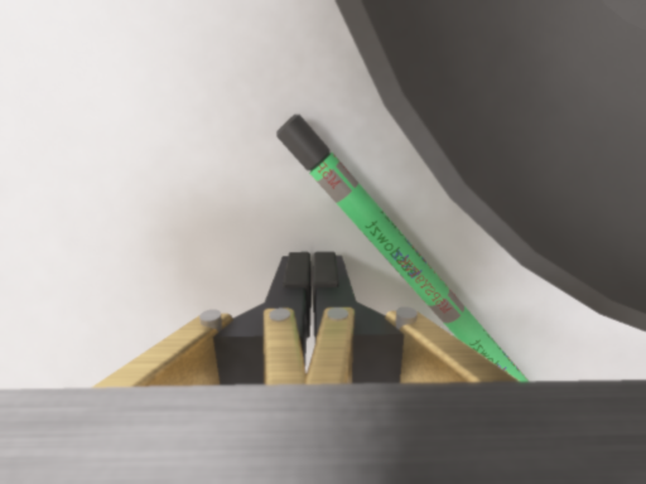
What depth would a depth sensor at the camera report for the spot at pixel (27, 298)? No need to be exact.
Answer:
132mm
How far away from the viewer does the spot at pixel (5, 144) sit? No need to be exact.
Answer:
113mm
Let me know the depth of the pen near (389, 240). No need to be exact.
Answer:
109mm
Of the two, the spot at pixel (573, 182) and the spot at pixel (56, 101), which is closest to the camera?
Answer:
The spot at pixel (573, 182)
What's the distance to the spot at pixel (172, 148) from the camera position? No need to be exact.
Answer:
111mm
